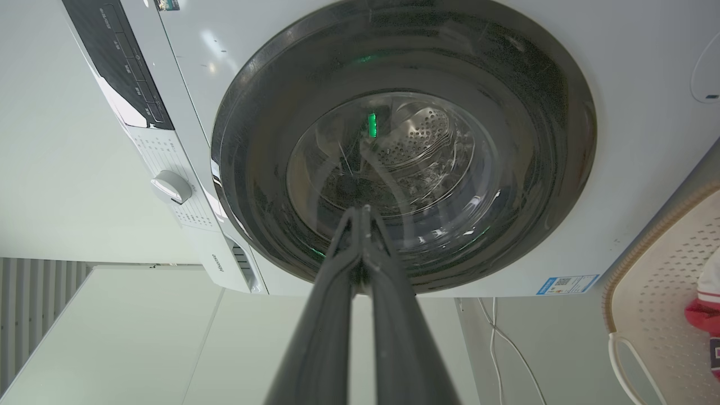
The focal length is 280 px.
Operator: Would you say the spot at (575, 151) is behind the spot at (491, 34), depth-wise, from the camera's view?
Robot: Yes
Operator: Would you say the spot at (419, 259) is behind the spot at (119, 32), depth-wise, from the camera's view?
Robot: Yes
Operator: Estimate how far from the lens the spot at (472, 91) is.
Robot: 31.1cm
Operator: is the camera less than 80cm away from the spot at (179, 47)
Robot: Yes
Operator: Need depth of the spot at (469, 62) from the camera.
Robot: 28.6cm
Operator: The spot at (419, 259) from the spot at (469, 62), distance?
Robot: 34.7cm
